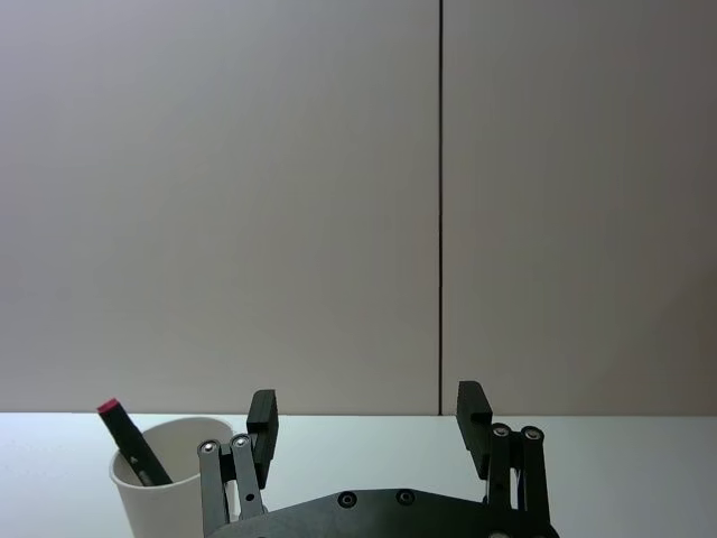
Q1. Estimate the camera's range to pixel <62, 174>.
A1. That's 51.9 cm.

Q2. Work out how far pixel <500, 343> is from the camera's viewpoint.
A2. About 52.4 cm.

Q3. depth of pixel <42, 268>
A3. 55.1 cm.

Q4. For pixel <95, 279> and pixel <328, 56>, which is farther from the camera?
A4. The more distant is pixel <95, 279>.

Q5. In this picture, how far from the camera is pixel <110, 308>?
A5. Close to 56.2 cm.

